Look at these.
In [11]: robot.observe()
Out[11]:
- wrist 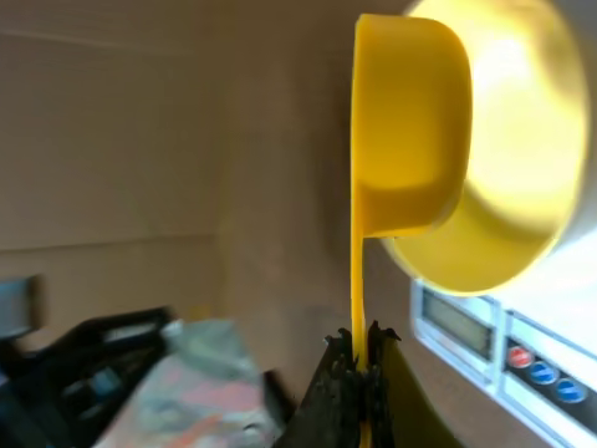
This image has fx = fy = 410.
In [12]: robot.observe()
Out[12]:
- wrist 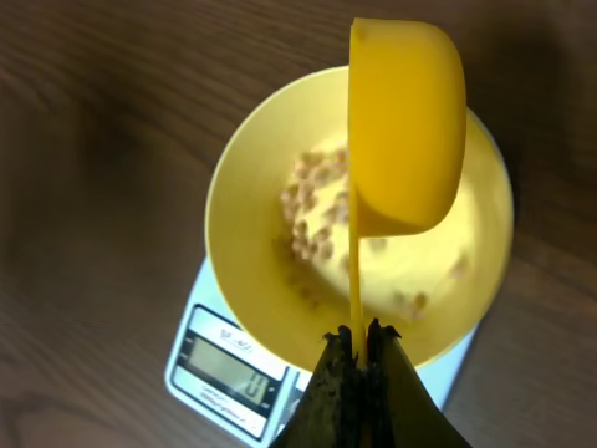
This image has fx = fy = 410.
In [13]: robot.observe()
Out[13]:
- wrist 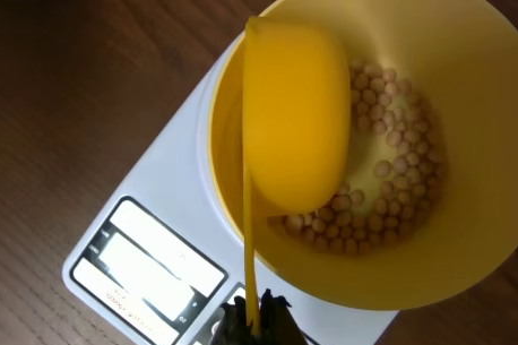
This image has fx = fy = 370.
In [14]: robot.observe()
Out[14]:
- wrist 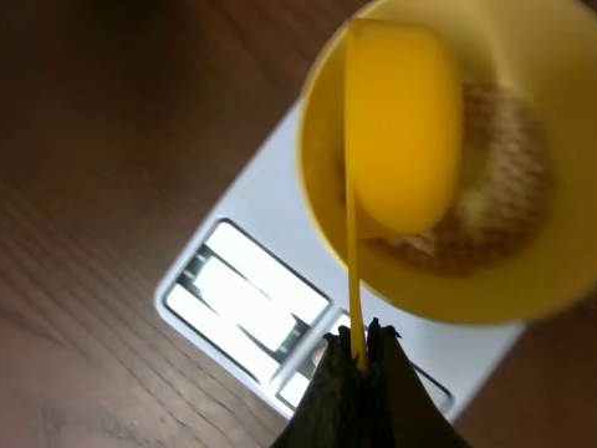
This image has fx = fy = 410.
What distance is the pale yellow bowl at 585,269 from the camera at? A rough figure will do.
137 mm
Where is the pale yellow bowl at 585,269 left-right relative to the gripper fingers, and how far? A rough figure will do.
80 mm to the right
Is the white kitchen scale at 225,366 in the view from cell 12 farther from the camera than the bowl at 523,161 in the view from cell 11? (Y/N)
Y
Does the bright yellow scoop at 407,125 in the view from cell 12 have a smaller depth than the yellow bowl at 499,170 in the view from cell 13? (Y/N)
Y
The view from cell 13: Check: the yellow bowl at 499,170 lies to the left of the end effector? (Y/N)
N
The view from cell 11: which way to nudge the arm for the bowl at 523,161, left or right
right
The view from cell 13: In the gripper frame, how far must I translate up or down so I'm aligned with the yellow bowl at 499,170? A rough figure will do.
25 mm up
